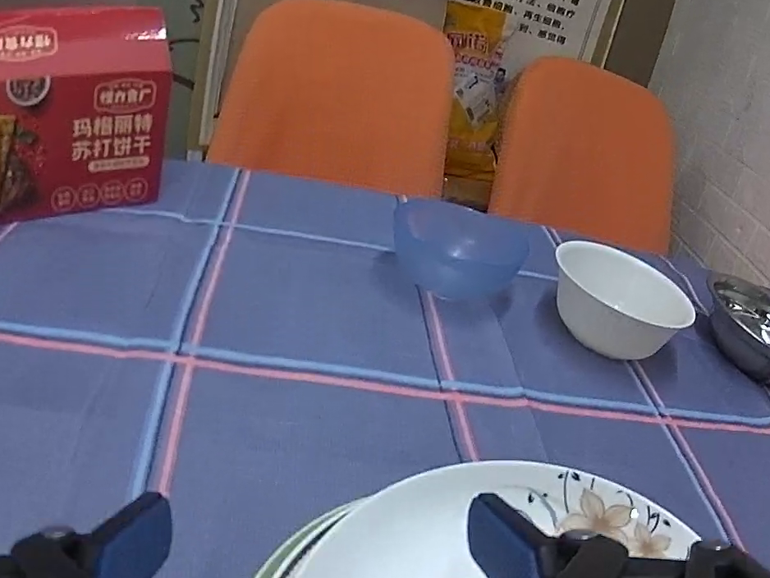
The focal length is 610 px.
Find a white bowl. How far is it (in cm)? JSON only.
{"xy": [613, 285], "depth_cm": 45.0}
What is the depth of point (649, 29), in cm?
122.1
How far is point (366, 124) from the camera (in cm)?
90.4
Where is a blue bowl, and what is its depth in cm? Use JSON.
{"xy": [440, 262], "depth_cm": 39.1}
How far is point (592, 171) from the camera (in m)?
0.977
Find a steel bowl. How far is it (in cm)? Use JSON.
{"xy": [750, 307], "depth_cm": 47.3}
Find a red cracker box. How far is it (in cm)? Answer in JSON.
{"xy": [16, 107], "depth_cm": 34.7}
